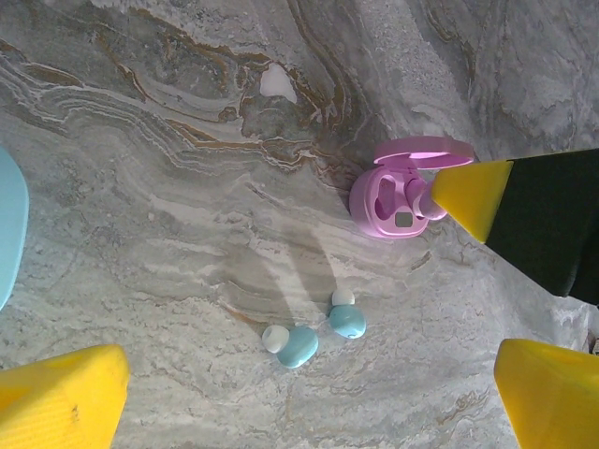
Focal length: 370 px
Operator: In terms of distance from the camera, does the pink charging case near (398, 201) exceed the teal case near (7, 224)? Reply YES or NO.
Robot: YES
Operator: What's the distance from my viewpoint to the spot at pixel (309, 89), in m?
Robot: 0.193
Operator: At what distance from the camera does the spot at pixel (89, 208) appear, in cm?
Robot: 12.9
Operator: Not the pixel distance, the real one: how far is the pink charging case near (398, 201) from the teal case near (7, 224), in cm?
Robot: 17.3
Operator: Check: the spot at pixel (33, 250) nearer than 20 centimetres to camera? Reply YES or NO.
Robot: YES
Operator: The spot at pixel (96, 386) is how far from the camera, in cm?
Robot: 8.2
